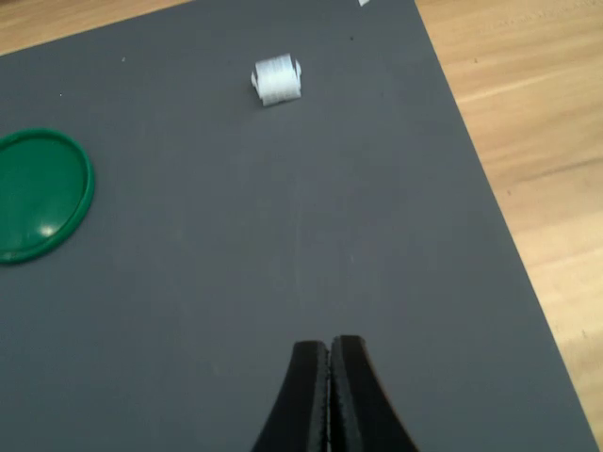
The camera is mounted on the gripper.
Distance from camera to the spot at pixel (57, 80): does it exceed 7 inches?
yep

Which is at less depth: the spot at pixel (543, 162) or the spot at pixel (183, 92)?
the spot at pixel (543, 162)

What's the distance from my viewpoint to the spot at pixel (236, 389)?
approximately 11.6 inches

